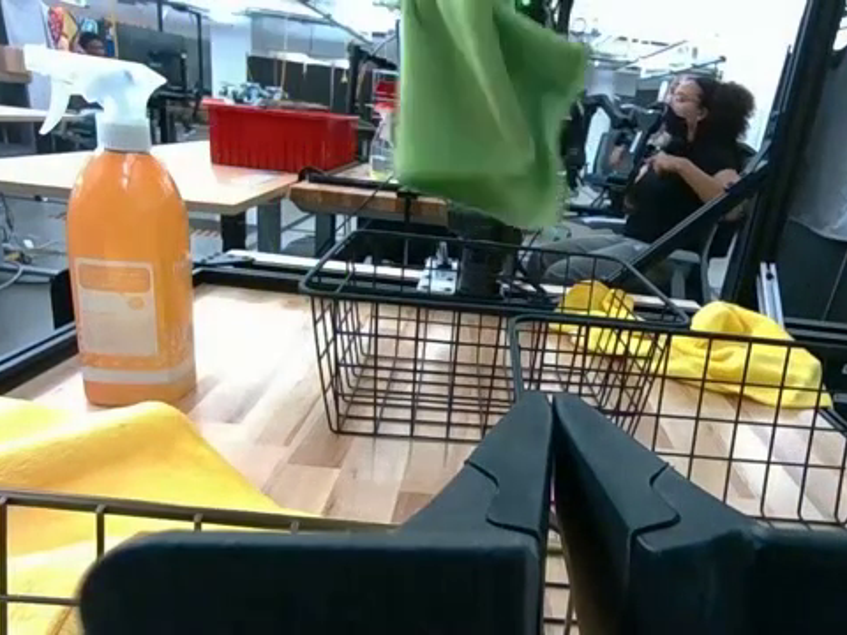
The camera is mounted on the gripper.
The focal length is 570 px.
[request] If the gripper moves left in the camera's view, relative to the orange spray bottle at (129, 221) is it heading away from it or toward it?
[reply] toward it
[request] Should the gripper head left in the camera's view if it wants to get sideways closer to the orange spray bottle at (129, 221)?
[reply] yes
